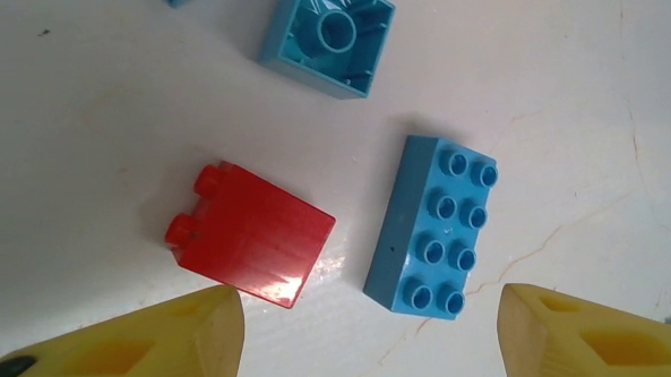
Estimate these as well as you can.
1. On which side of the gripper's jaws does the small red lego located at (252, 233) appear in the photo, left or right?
left
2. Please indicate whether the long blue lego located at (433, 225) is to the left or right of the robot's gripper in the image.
right
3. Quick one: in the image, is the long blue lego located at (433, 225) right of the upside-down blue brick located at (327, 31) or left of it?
right
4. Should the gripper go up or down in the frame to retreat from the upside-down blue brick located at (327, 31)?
down
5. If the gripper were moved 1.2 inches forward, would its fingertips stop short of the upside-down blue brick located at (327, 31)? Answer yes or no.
yes
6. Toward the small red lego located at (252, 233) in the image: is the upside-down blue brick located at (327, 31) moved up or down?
down
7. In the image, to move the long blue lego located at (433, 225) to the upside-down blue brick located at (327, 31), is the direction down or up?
up
